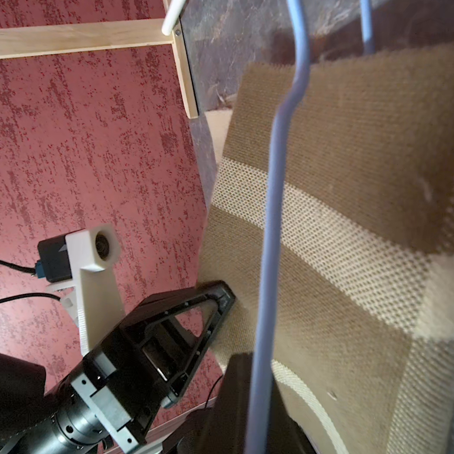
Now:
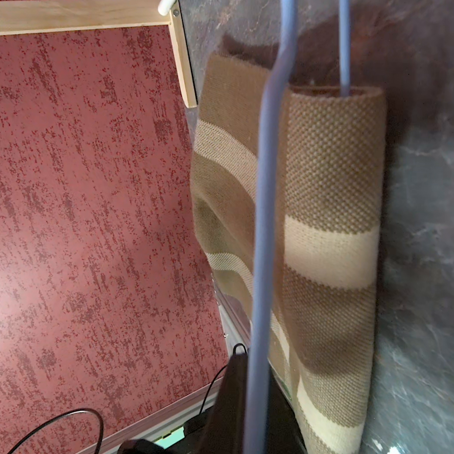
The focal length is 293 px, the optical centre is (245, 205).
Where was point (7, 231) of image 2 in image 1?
[22, 239]
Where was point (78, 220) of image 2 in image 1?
[88, 228]
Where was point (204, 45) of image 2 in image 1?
[202, 59]
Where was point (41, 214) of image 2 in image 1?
[55, 222]
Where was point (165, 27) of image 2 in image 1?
[169, 46]
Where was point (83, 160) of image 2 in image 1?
[94, 172]
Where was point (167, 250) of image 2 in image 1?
[173, 258]
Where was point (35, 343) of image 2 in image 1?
[46, 349]
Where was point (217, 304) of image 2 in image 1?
hidden
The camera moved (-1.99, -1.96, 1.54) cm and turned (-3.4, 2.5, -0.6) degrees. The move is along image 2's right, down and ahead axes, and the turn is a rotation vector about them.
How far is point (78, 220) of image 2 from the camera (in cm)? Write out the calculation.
Match in image 1: (88, 228)
Lens distortion: small
With the camera's turn undone = (88, 228) rotated by (3.4, -2.5, 0.6) degrees = (71, 209)
Disparity in y = 209 - 220 = -11 px
Pixels from centre = 209 - 205 = 4 px
Depth = (focal length · move down - pixels from centre · move ahead) / disparity = (293 · (-1.96) - 4 · 1.54) / (-11) = (-574.28 - 6.16) / (-11) = -580.44 / (-11) = 52.8 cm
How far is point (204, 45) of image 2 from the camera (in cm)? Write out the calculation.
Match in image 1: (202, 59)
Lens distortion: small, but non-square pixels can throw off triangulation
Depth by eye ≈ 32.6 cm
